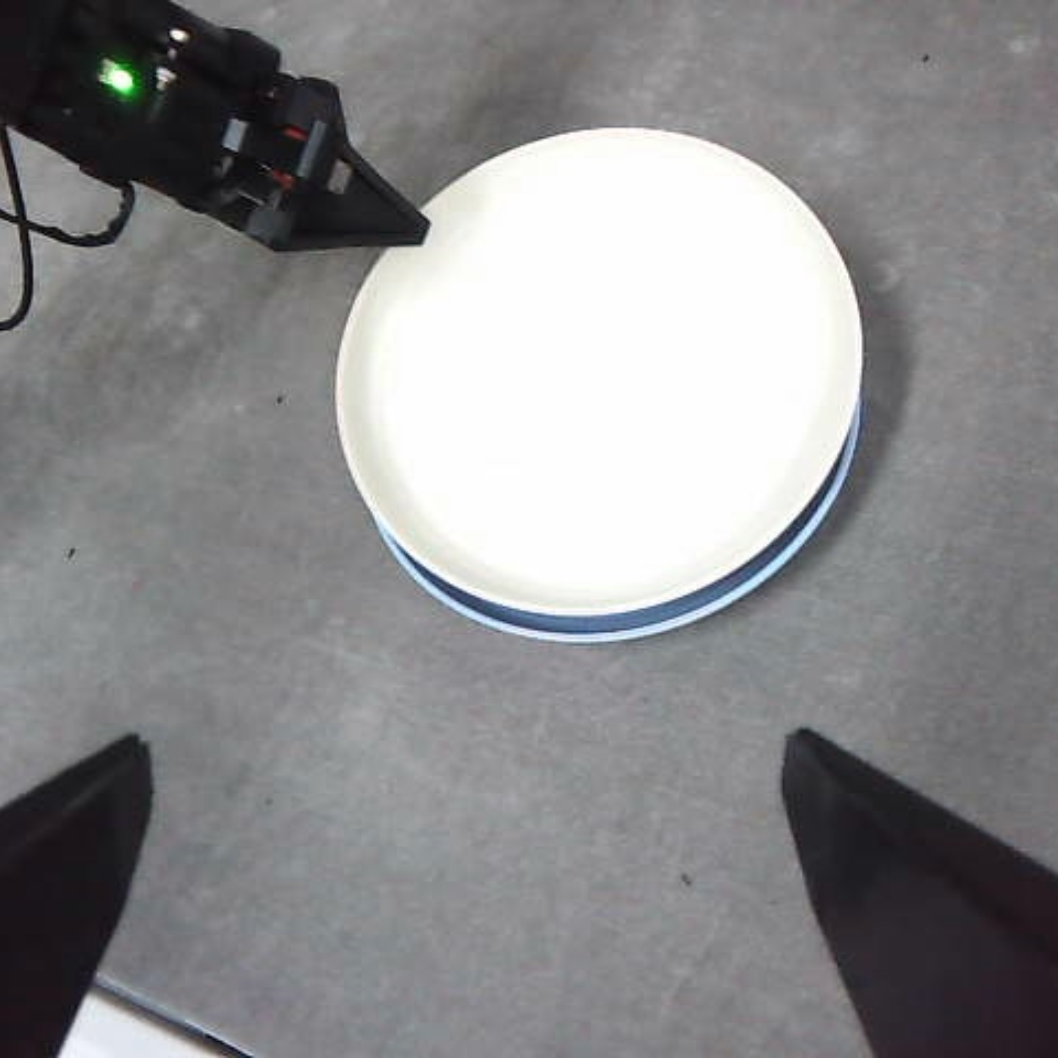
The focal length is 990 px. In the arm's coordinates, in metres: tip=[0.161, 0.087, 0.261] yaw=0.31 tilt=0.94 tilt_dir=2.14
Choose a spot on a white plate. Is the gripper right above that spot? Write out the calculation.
White plate: pixel (598, 386)
Going straight down, the gripper lands at: (709, 976)
Error right in the image ≈ -0.015 m
Error up in the image ≈ 0.218 m
Image right, in the arm's axes = (cos(yaw), sin(yaw)) = (cos(0.31), sin(0.31)) = (0.952, 0.305)
Image up, in the arm's axes = (-sin(yaw), cos(yaw)) = (-0.305, 0.952)
Move = error right × image right + error up × image up = -0.015 × (0.952, 0.305) + 0.218 × (-0.305, 0.952) = (-0.081, 0.203) m
New position = tip + move = (0.161, 0.087) + (-0.081, 0.203) = (0.080, 0.290) m
Distance to move = √((-0.081)² + 0.203²) = 0.219 m
Lined up (within 0.02 m)? 0.219 ≥ 0.02, so no
